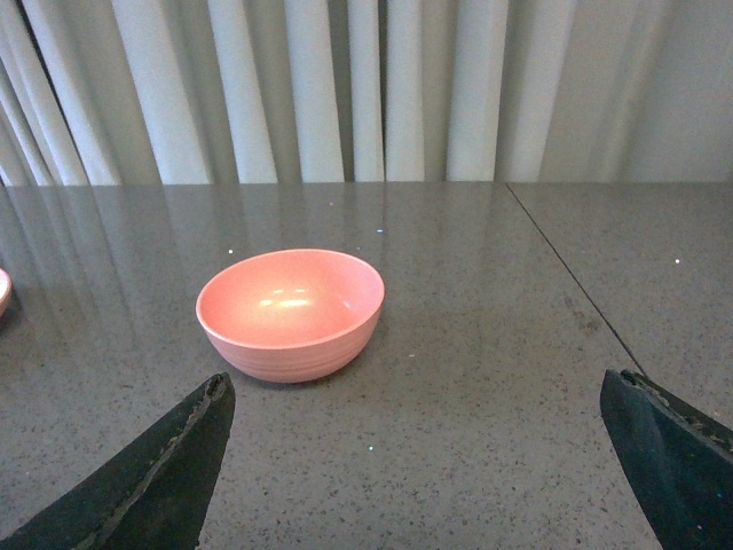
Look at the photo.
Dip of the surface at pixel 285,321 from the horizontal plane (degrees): 15
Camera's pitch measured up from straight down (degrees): 61
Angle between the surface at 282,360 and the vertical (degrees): 18
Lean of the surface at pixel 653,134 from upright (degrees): 1
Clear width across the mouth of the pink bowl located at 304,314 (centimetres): 13.3
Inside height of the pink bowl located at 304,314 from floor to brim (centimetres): 5.6
